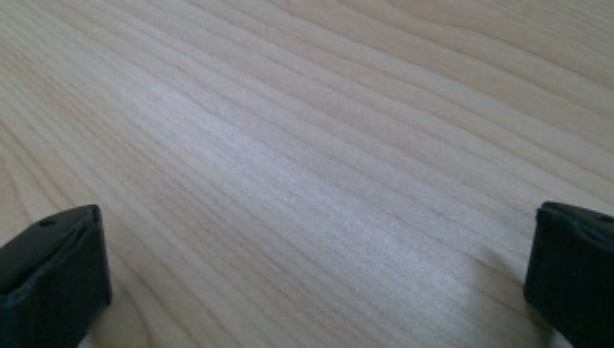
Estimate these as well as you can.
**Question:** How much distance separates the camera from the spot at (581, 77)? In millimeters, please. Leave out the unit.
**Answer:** 131

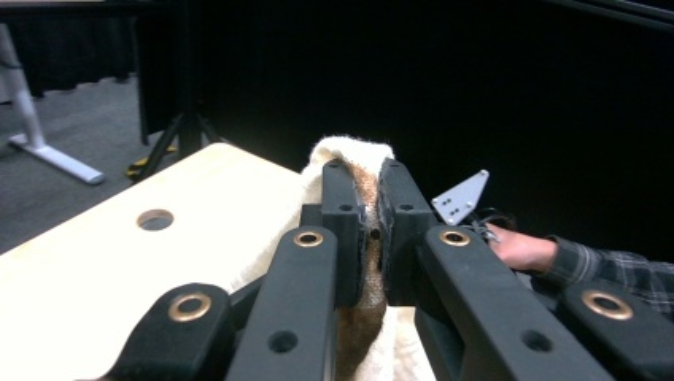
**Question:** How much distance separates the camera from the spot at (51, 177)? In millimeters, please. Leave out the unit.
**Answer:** 1436

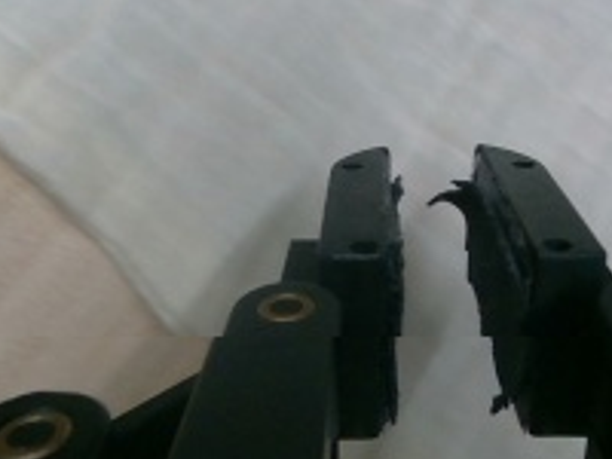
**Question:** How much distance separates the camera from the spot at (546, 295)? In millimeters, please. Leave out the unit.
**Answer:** 76

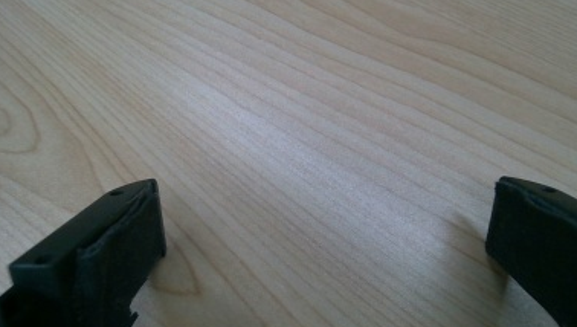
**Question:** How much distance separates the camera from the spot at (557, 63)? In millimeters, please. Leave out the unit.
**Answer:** 126

